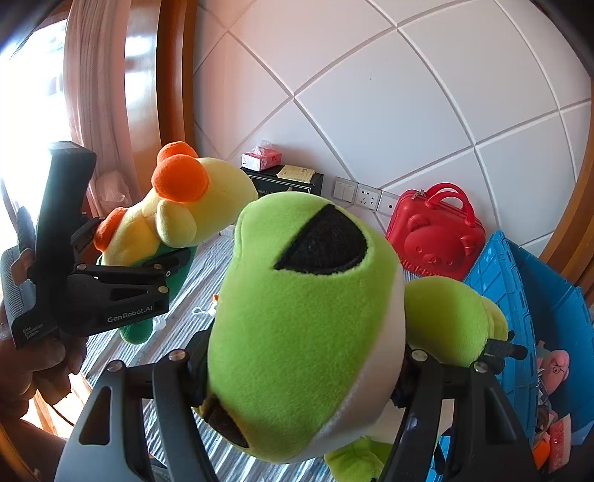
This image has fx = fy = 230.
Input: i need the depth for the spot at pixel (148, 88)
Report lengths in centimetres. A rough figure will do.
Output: Around 60 cm.
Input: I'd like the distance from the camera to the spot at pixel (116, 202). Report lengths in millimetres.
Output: 1101 mm or so.
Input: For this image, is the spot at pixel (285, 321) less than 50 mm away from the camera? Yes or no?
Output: no
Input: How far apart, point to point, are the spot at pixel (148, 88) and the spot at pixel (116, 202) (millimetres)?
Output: 822 mm
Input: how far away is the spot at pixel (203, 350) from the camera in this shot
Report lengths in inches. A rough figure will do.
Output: Its depth is about 3 in.
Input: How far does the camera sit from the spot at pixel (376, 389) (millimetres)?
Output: Looks like 65 mm.
